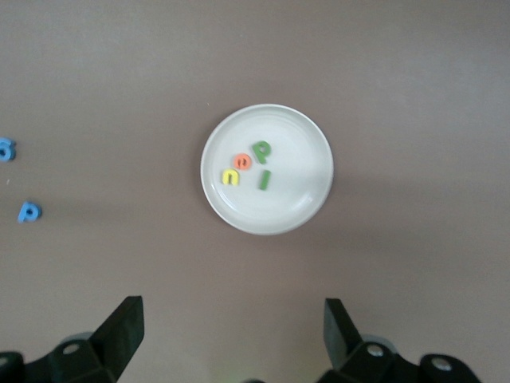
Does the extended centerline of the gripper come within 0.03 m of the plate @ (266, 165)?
Nope
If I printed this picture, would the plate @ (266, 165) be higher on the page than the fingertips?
Yep
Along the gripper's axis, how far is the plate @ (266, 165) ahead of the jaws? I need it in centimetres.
Approximately 32.6 cm
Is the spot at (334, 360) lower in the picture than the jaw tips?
Yep
